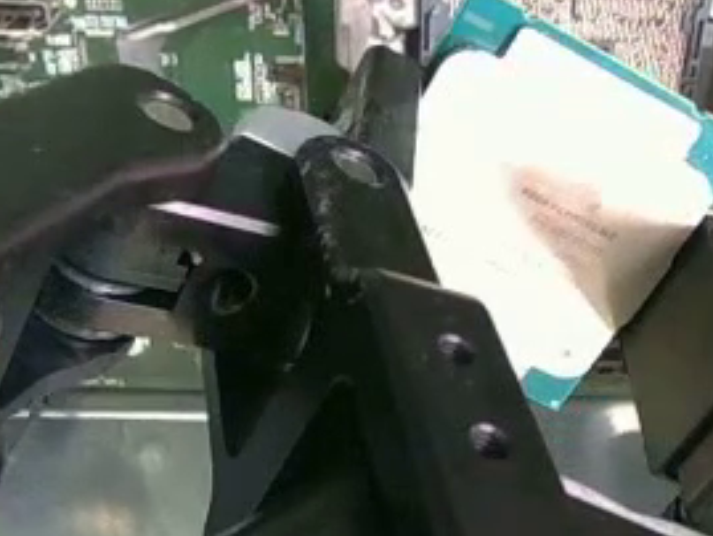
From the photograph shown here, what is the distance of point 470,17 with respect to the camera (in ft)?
0.436

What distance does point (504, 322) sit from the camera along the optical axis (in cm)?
15.2

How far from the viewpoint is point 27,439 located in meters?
0.271

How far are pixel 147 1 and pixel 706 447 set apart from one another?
0.492ft

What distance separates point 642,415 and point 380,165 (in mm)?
53

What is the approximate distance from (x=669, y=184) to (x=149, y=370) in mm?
171

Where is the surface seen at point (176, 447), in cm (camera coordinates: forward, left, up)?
(26.8, 4.4, -4.4)

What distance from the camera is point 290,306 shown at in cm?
10.8

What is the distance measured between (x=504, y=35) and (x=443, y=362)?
63 millimetres

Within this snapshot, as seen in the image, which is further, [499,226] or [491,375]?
[499,226]

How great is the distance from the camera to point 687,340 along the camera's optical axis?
13.5 cm

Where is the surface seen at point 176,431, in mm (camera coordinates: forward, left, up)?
(273, 45, -41)

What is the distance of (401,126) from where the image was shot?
0.129 m

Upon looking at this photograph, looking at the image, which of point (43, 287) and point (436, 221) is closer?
point (43, 287)

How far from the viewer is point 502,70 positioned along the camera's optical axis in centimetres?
13.5

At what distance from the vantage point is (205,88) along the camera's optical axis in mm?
232

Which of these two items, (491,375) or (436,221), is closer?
(491,375)

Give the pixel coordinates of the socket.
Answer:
[568,11]
